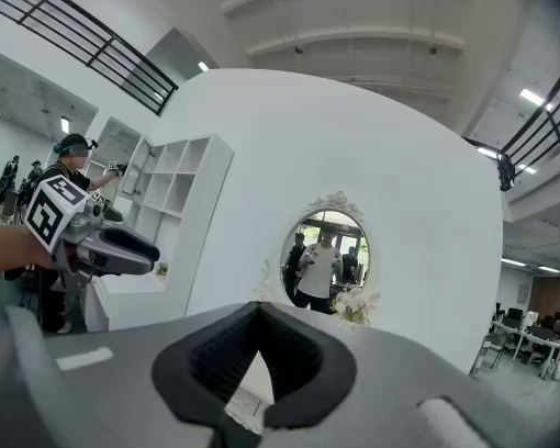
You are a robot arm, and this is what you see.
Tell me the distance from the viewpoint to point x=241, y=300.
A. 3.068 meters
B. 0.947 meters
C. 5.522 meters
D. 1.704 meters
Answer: B. 0.947 meters
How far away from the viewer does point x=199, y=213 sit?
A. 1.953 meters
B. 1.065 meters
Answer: B. 1.065 meters
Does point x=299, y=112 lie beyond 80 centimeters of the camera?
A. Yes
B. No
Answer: A. Yes
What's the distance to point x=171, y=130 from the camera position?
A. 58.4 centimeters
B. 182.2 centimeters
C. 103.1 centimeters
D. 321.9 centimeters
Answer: B. 182.2 centimeters
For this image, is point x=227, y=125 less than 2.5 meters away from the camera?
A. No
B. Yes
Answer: B. Yes
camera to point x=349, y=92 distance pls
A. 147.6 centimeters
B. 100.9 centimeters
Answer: B. 100.9 centimeters
